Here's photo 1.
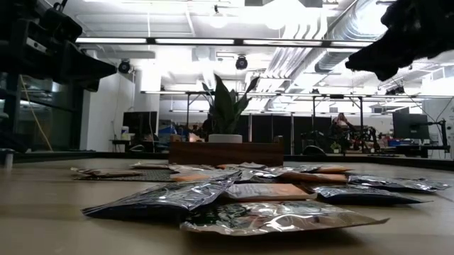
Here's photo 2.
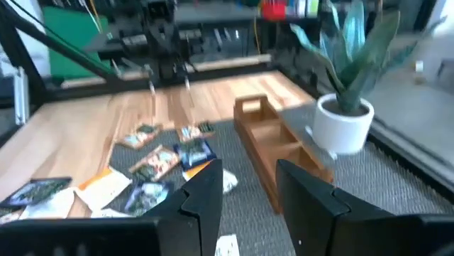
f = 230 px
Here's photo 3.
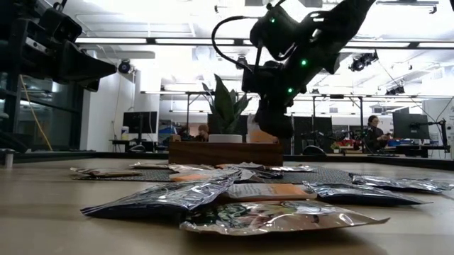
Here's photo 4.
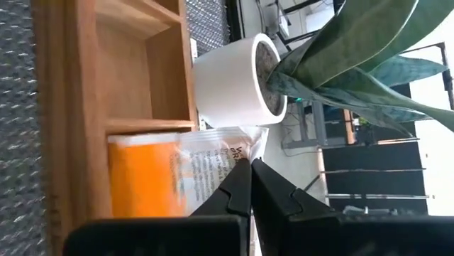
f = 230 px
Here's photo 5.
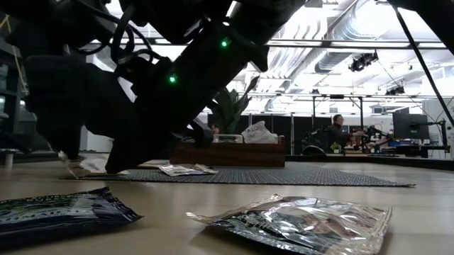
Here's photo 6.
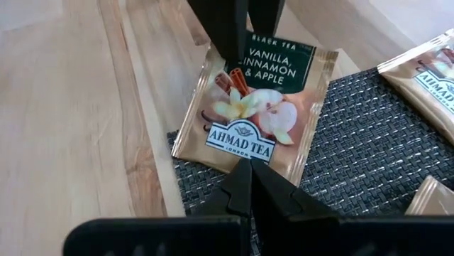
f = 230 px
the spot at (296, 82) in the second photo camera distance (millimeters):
681
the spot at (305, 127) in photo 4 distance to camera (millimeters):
2954
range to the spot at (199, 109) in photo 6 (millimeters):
106
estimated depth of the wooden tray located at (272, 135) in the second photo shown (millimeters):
443
